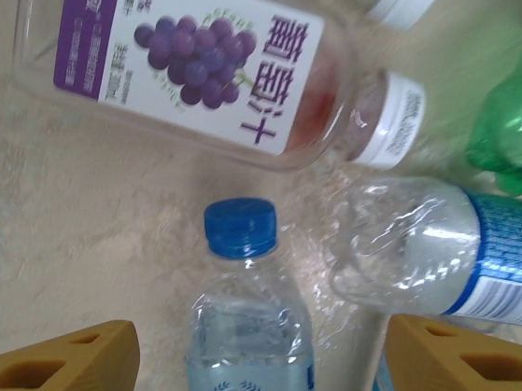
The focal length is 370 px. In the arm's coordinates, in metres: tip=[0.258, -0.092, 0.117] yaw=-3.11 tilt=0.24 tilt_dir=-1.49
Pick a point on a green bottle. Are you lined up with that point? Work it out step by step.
Green bottle: at (521, 118)
Going straight down, the gripper lands at: (260, 249)
Gap right in the picture ≈ 0.097 m
Gap up in the picture ≈ 0.055 m
Picture right, in the arm's axes = (cos(yaw), sin(yaw)) = (cos(-3.11), sin(-3.11)) = (-1.000, -0.032)
Picture up, in the arm's axes = (-sin(yaw), cos(yaw)) = (0.032, -1.000)
Move = gap right × picture right + gap up × picture up = 0.097 × (-1.000, -0.032) + 0.055 × (0.032, -1.000) = (-0.095, -0.058) m
New position = tip + move = (0.258, -0.092) + (-0.095, -0.058) = (0.163, -0.150) m
Length of the move = √((-0.095)² + (-0.058)²) = 0.111 m
Lined up (within 0.02 m)? 0.111 ≥ 0.02, so no
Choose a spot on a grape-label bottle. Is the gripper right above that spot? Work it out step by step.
Grape-label bottle: at (194, 62)
Going straight down, the gripper lands at: (260, 249)
Gap right in the picture ≈ -0.026 m
Gap up in the picture ≈ 0.075 m
Picture right, in the arm's axes = (cos(yaw), sin(yaw)) = (cos(-3.11), sin(-3.11)) = (-1.000, -0.032)
Picture up, in the arm's axes = (-sin(yaw), cos(yaw)) = (0.032, -1.000)
Move = gap right × picture right + gap up × picture up = -0.026 × (-1.000, -0.032) + 0.075 × (0.032, -1.000) = (0.028, -0.074) m
New position = tip + move = (0.258, -0.092) + (0.028, -0.074) = (0.286, -0.166) m
Length of the move = √(0.028² + (-0.074)²) = 0.079 m
Lined up (within 0.02 m)? 0.079 ≥ 0.02, so no
